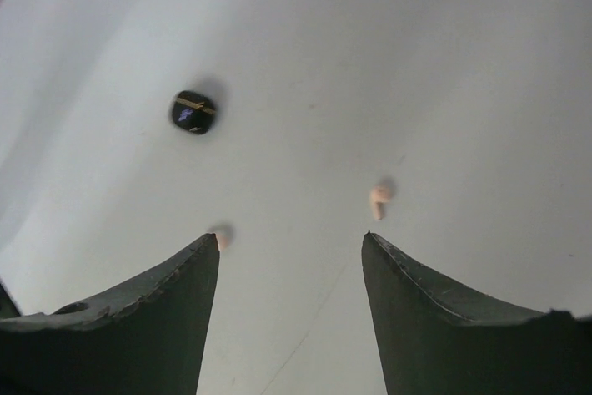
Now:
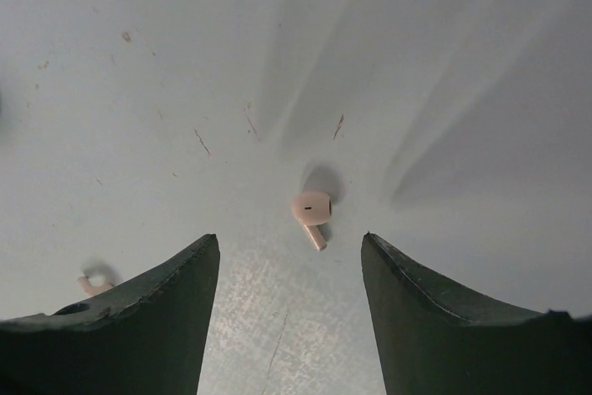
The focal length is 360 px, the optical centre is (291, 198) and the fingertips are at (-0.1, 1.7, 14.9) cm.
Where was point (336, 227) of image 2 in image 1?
[390, 210]
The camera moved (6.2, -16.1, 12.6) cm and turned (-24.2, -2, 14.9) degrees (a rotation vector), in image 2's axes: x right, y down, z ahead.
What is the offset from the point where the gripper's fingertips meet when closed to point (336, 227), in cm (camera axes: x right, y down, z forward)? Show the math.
Same point in image 1: (390, 210)
Lens distortion: small
Corrected for the turn = (390, 210) rotated by (24.2, 2, -14.9) degrees = (392, 20)
Disparity in y = 20 − 227 = -207 px
Pixels from centre = 20 − 198 = -178 px
Depth = (focal length × move down − pixels from centre × move ahead) / disparity = (360 × (-16.1) − (-178) × 12.6) / (-207) = (-5796 − (-2242.8)) / (-207) = -3553.2 / (-207) = 17.2 cm
Right of the camera = (x − centre x) × depth / focal length = (336 − 291) × 17.2 / 360 = 2.1 cm
Down from the camera = (y − centre y) × depth / focal length = (227 − 198) × 17.2 / 360 = 1.4 cm
From the fingertips = (right, down, depth) − fingertips = (2.1, 1.4, 17.2) − (-0.1, 1.7, 14.9) = (2.2, -0.3, 2.3) cm
Between the fingers? no
